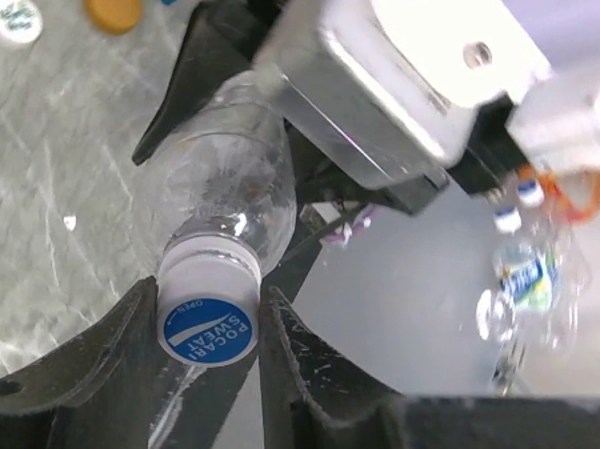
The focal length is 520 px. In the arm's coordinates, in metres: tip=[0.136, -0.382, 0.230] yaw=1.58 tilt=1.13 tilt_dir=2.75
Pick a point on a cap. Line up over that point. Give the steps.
Cap: pixel (15, 20)
Going straight down, the gripper lands at: (213, 293)
Offset right in the picture ~ -0.006 m
Offset up in the picture ~ 0.159 m
Picture right, in the arm's axes = (cos(yaw), sin(yaw)) = (cos(1.58), sin(1.58)) = (-0.009, 1.000)
Picture up, in the arm's axes = (-sin(yaw), cos(yaw)) = (-1.000, -0.009)
Move = offset right * picture right + offset up * picture up = -0.006 * (-0.009, 1.000) + 0.159 * (-1.000, -0.009) = (-0.159, -0.007) m
New position = tip + move = (0.136, -0.382) + (-0.159, -0.007) = (-0.023, -0.389) m
Length of the move = sqrt((-0.159)**2 + (-0.007)**2) = 0.159 m
Lined up to begin with (within 0.02 m)? 0.159 >= 0.02, so no
